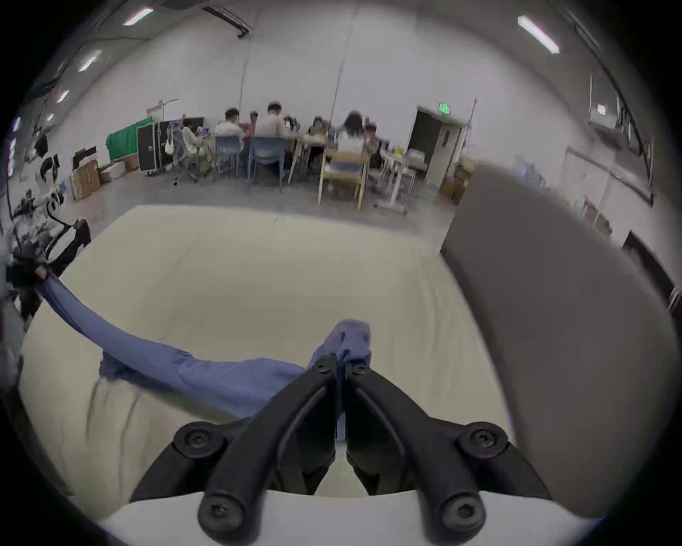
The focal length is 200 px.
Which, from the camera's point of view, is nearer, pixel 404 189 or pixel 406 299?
pixel 406 299

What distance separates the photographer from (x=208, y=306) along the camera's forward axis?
1.587 ft

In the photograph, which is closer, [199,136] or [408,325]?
[408,325]

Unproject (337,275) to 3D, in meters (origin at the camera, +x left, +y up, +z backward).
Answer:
(0.011, -0.006, -0.680)

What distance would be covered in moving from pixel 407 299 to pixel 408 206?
9.644ft

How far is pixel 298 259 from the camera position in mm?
712

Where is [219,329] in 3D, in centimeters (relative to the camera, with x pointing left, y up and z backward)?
(30.7, -14.2, -44.0)

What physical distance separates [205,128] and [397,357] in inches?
181.30

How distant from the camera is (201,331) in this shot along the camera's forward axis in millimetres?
421

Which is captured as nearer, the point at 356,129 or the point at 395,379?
the point at 395,379

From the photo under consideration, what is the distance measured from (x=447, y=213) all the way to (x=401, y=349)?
12.453 feet

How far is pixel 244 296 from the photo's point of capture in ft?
1.770

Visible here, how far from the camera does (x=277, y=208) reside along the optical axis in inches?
86.48

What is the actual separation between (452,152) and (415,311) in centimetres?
618.9

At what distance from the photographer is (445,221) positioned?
2.956 metres

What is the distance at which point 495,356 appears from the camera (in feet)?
1.565

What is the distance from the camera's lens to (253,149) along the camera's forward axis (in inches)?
86.43
